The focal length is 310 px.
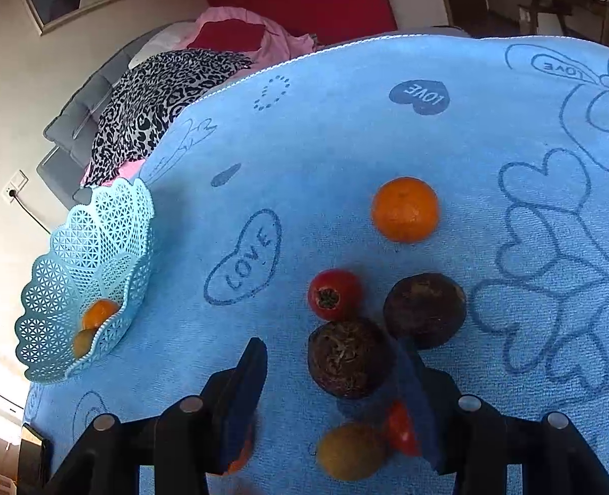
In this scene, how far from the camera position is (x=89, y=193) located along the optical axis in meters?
1.368

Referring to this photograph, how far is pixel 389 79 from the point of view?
0.316 metres

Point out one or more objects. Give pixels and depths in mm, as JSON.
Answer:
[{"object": "yellowish fruit", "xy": [351, 452], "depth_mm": 102}, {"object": "red fruit", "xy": [333, 295], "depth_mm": 152}, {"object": "pale teal lattice basket", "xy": [96, 244], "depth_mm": 306}, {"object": "dark brown fruit", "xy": [351, 358], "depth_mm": 130}]

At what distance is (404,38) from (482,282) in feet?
1.224

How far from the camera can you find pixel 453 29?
63.67 inches

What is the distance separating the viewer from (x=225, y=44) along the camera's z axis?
1503mm

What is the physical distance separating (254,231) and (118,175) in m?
1.401

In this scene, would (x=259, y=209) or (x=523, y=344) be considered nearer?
(x=523, y=344)

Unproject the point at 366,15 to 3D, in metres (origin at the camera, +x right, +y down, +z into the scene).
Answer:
(0.562, -2.342, 2.452)

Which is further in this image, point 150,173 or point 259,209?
point 150,173

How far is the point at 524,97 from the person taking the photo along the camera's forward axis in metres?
0.220

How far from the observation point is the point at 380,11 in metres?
2.398

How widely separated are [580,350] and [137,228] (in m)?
0.366

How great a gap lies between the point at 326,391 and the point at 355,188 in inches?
5.75

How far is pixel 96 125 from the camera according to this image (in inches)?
55.08

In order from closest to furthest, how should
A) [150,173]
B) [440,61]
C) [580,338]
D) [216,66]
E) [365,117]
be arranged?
[580,338]
[365,117]
[440,61]
[150,173]
[216,66]

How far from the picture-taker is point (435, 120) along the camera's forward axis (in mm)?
243

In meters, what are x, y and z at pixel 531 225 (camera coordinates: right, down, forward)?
(0.134, -0.015, 0.150)
